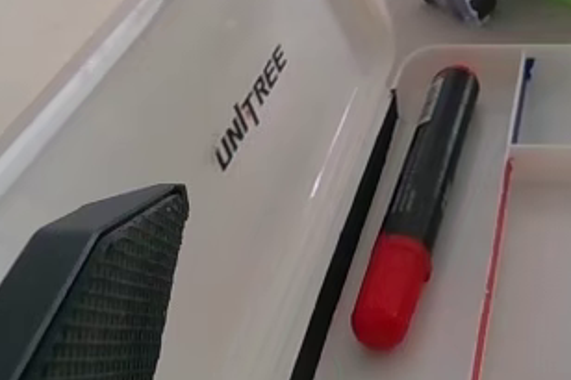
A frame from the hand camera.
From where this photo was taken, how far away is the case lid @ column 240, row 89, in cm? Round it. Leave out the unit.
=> 20
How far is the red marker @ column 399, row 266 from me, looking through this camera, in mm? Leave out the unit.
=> 210
